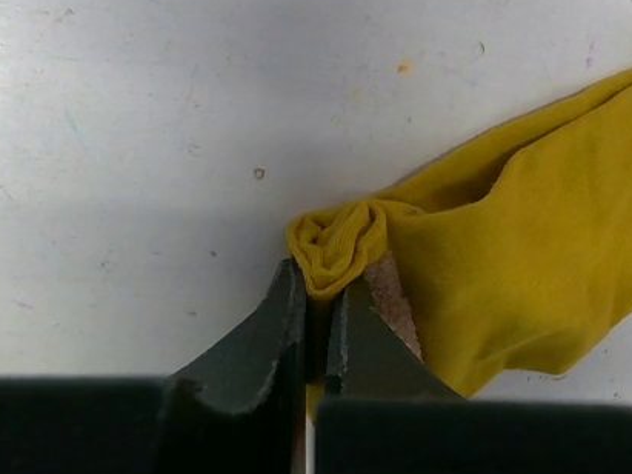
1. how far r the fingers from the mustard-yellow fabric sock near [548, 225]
About 6.7 cm
